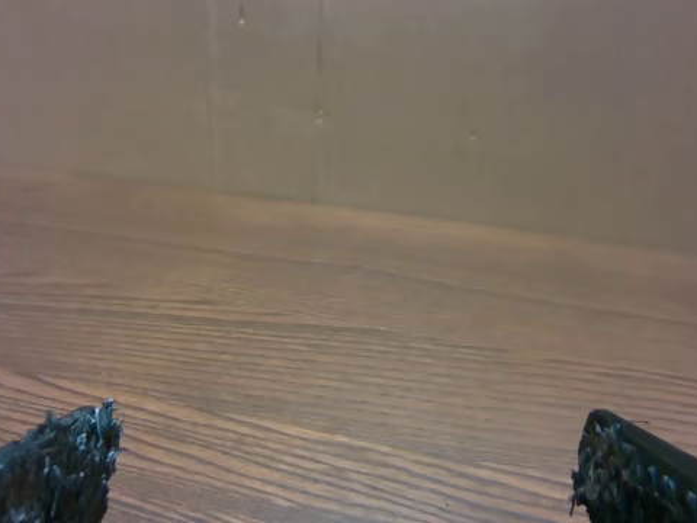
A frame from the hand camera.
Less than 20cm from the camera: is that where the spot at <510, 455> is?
No

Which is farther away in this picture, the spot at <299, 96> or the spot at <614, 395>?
spot at <299, 96>

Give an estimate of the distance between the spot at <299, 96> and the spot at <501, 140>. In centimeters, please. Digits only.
25.4

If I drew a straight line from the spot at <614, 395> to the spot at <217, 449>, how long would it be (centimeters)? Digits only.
29.1

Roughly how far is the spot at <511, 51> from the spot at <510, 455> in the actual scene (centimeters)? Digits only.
42.7

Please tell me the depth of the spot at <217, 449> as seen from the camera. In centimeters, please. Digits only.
29.7

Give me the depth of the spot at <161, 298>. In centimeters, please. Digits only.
43.5

